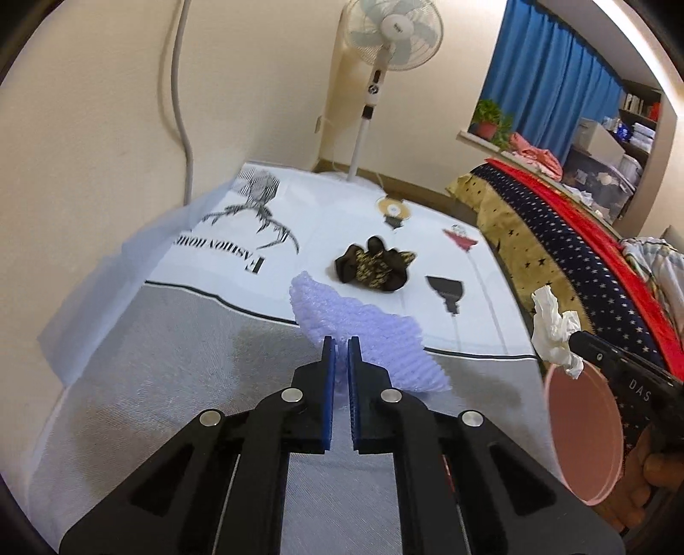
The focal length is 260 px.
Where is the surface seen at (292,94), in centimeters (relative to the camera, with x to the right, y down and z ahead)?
(-13.4, -49.8, 57.7)

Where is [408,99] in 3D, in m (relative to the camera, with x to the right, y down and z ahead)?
(0.362, -0.970, 1.150)

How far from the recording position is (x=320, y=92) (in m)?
0.89

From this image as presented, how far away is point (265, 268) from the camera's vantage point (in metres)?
0.29

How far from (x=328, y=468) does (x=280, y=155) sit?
29.19 inches

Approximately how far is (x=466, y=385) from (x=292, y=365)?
16.9 centimetres

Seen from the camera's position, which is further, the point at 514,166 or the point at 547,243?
the point at 514,166

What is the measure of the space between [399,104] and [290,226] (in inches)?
49.44

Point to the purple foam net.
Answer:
(376,337)

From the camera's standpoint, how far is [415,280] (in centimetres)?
33.2

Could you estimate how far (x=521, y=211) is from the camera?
2.074ft

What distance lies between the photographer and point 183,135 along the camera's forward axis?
0.746ft

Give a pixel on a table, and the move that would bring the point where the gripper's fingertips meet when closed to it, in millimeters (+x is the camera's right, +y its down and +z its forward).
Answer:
(128, 384), offset (-172, 51, 17)

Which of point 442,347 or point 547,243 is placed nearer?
point 442,347

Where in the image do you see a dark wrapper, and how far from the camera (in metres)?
[376,269], 0.288 metres

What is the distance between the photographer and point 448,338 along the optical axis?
0.880 feet

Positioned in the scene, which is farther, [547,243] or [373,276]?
[547,243]

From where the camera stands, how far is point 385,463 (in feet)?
0.52

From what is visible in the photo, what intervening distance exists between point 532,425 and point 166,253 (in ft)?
1.49

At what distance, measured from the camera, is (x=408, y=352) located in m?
0.15
